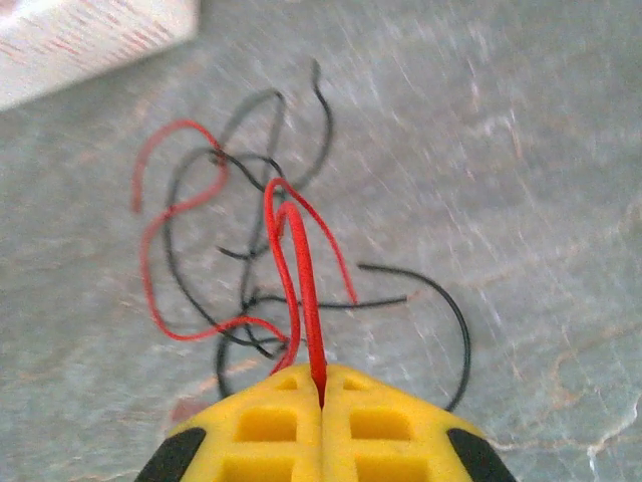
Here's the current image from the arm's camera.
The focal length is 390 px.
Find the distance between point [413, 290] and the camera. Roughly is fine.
25 cm
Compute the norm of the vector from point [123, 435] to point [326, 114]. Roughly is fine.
29 cm
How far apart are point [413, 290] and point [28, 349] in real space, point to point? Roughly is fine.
35 cm
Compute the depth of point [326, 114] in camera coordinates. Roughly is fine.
30 cm
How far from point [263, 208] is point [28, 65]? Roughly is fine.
27 cm
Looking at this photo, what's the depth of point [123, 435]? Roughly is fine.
30 cm
